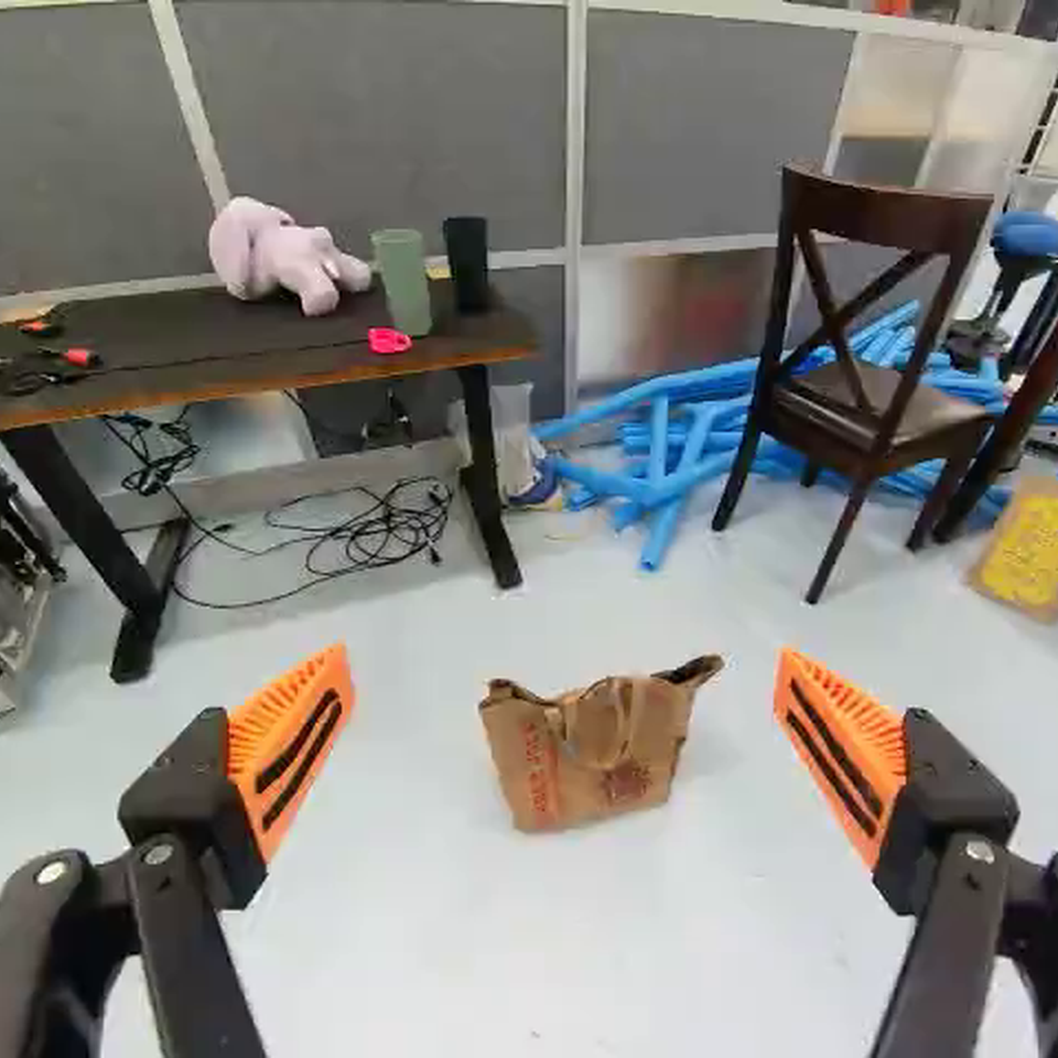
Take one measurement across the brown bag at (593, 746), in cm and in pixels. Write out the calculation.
Physical size ≈ 33.1 cm
Opposite edges: (491, 759), (686, 736)
Size in the image = √((686 - 491)² + (759 - 736)²) = 196 px
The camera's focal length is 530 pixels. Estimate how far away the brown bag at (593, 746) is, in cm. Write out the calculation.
Distance from the camera = focal length · physical size / size in the image = 530 · 33.1 / 196 = 89.5 cm
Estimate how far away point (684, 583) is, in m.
1.427
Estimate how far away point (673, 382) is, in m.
1.815
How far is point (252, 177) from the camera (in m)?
1.187
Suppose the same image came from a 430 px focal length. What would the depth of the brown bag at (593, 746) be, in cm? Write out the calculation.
Distance from the camera = focal length · physical size / size in the image = 430 · 33.1 / 196 = 72.6 cm
